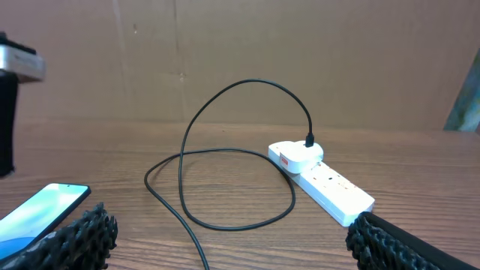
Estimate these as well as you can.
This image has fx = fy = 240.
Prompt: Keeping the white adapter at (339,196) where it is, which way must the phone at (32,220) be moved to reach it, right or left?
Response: right

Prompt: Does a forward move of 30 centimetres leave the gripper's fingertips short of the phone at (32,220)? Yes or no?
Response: No.

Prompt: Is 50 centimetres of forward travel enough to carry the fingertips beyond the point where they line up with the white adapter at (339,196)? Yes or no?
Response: Yes.

